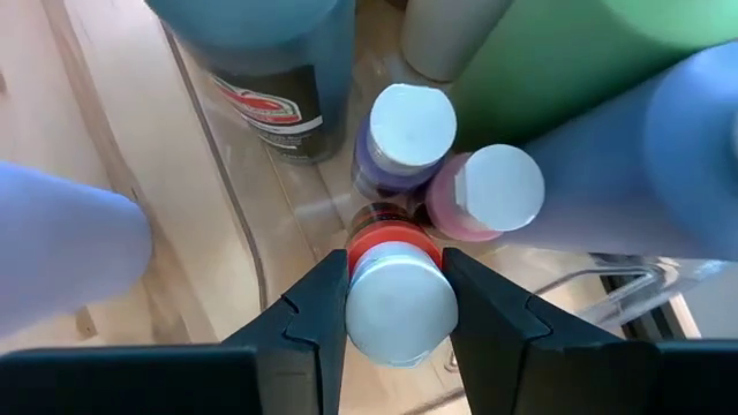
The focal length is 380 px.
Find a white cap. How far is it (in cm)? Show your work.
Position in the image: (400, 303)
Endpoints: (355, 345), (435, 265)
Span in pixels = sqrt((435 - 355)^2 + (345 - 265)^2) = 113 px
Real span ≈ 2.5 cm
Distance = focal length * real span / span in pixels = 380 * 2.5 / 113 = 8.4 cm
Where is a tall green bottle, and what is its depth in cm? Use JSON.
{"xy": [570, 51], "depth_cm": 10.5}
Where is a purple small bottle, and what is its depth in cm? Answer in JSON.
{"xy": [408, 127], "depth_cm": 11.2}
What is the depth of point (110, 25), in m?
0.215
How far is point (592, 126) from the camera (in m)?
0.107
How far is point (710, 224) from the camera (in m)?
0.081
